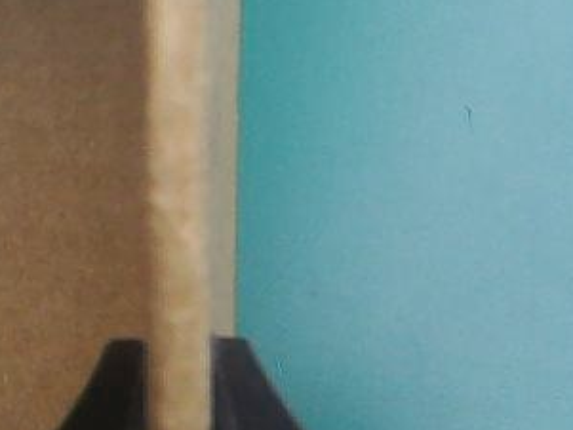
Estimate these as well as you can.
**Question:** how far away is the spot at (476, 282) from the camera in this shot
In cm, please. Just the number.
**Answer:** 45.2

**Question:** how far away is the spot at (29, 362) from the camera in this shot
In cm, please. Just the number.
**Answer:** 18.0

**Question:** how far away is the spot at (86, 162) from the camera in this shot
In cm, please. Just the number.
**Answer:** 17.1

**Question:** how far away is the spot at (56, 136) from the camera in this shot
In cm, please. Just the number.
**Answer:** 17.1

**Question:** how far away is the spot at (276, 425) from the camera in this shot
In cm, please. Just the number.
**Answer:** 9.8

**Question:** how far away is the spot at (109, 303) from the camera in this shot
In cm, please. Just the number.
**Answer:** 17.7

